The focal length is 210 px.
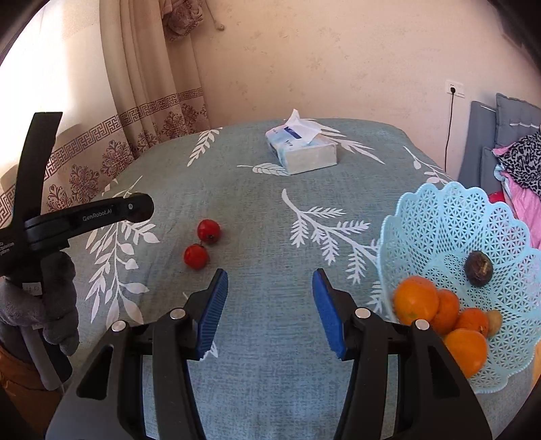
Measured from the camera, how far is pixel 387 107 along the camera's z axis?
2.948 ft

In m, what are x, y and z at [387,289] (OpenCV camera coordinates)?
(0.084, 0.047, 0.124)

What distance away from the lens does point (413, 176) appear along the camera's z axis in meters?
0.29

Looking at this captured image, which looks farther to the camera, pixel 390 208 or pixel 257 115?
pixel 257 115

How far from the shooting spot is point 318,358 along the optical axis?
133 mm

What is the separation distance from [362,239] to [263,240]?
114mm

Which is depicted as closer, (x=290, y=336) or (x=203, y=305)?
(x=203, y=305)

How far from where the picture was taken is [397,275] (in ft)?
0.47

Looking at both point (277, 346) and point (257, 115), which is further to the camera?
point (257, 115)

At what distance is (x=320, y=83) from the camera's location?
2.931ft

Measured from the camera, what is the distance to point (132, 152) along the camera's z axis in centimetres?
58.1

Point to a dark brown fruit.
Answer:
[478,268]

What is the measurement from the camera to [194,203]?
31.4 centimetres

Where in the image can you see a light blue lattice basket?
[449, 216]

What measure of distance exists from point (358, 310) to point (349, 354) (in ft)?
0.07

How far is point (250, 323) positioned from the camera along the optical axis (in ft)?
0.54

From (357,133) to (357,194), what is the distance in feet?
0.79

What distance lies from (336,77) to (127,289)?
1.19m

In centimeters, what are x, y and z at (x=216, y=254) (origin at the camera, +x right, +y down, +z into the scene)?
(-5.9, 3.7, 23.3)
